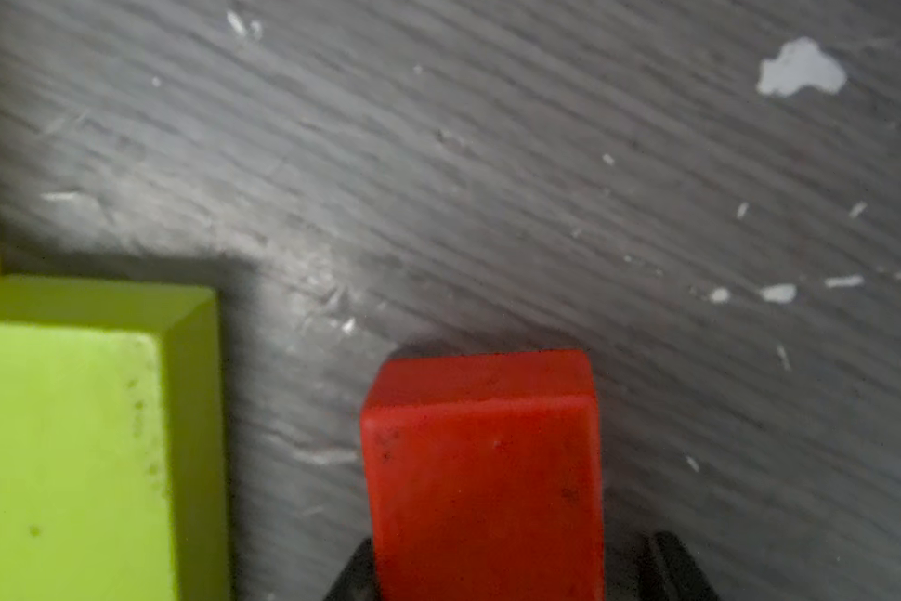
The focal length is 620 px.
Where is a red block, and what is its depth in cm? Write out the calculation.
Pixel: (477, 429)
Endpoints: (376, 563), (603, 554)
Apparent span = √((603 − 376)² + (563 − 554)²) = 227 px
Real span ≈ 2.7 cm
Depth = focal length × real span ÷ apparent span = 620 × 2.7 ÷ 227 = 7.4 cm
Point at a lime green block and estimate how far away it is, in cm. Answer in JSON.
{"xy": [74, 372], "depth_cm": 7.4}
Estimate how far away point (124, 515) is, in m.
0.078
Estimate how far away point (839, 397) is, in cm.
8.7
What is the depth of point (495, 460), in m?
0.072
